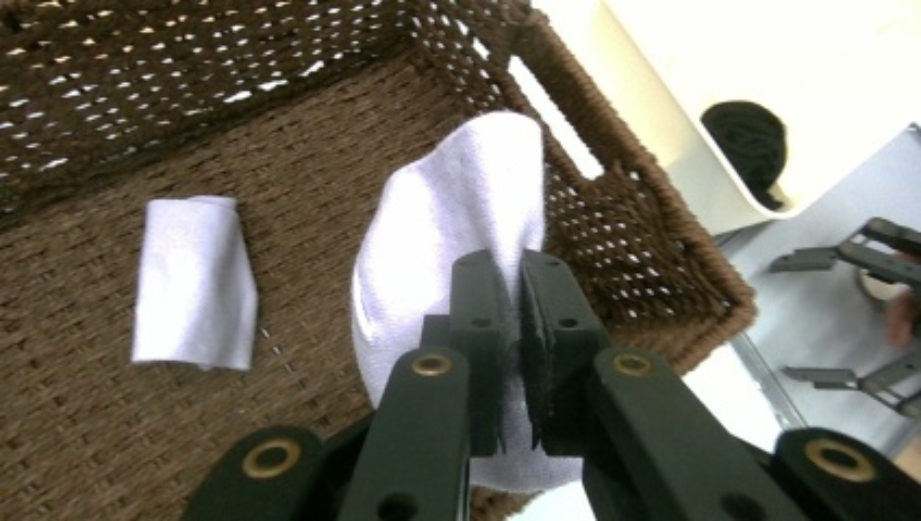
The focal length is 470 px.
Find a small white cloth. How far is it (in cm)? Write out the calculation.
Position in the image: (196, 287)
Opposite edges: (192, 360), (203, 196)
Size in pixels = √((203 − 192)² + (360 − 196)²) = 164 px
Actual size ≈ 8.4 cm
Distance from the camera = focal length × actual size / size in pixels = 470 × 8.4 / 164 = 24.1 cm
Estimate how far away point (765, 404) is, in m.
0.336
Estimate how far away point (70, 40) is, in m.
0.198
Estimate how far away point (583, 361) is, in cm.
7.8
